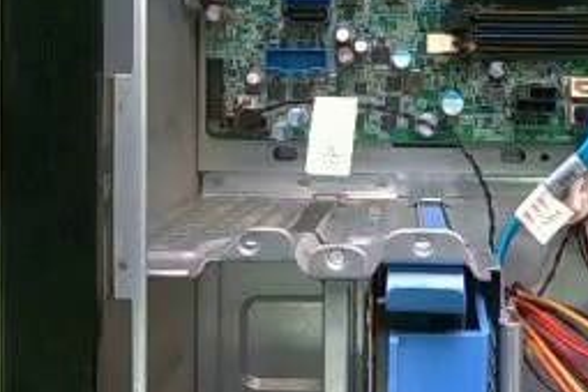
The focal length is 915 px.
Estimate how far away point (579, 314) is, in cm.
28.3
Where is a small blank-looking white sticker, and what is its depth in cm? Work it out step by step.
Position in the image: (333, 137)
Endpoints: (327, 175), (335, 97)
Size in pixels = √((335 - 327)² + (175 - 97)²) = 78 px
Physical size ≈ 2.4 cm
Distance from the camera = focal length × physical size / size in pixels = 915 × 2.4 / 78 = 28.2 cm
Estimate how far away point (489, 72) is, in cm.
32.0
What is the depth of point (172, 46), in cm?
29.3
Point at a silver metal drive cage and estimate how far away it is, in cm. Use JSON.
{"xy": [344, 385], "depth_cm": 19.4}
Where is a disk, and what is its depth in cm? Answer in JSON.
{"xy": [423, 337], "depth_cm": 19.0}
